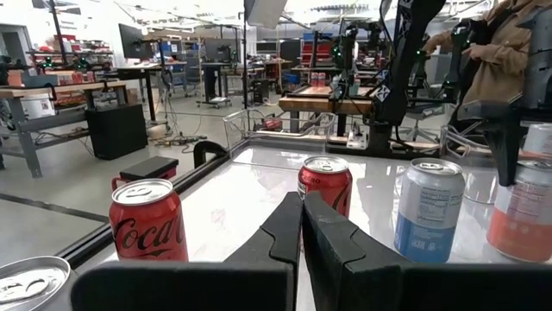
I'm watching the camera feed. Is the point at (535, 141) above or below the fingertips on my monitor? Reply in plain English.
In the picture, the point at (535, 141) is above the fingertips.
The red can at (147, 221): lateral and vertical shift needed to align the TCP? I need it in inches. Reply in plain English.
Needs 5.1 inches to the left and 3.3 inches down to point at the red can at (147, 221).
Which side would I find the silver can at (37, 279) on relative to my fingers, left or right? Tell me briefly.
I'd say left.
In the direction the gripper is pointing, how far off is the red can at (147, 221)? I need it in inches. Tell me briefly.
About 4.7 inches.
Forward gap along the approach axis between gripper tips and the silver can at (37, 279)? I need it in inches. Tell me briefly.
Close to 1.2 inches.
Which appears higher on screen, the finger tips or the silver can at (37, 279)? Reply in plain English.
In the frame, the finger tips appear higher than the silver can at (37, 279).
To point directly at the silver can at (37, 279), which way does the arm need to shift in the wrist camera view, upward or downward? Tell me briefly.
Shift down.
